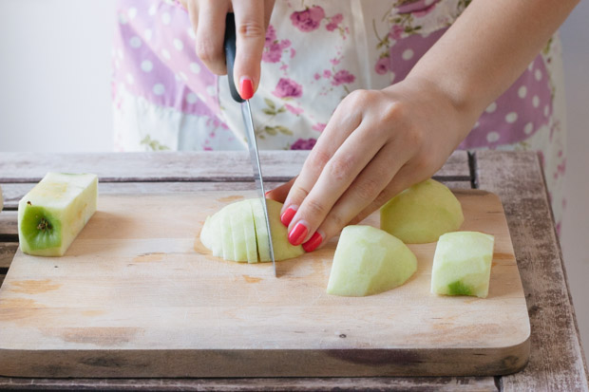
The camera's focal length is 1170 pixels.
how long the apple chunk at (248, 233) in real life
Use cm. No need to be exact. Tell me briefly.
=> 7 cm.
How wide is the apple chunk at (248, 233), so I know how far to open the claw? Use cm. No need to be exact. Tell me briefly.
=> 4 cm, roughly.
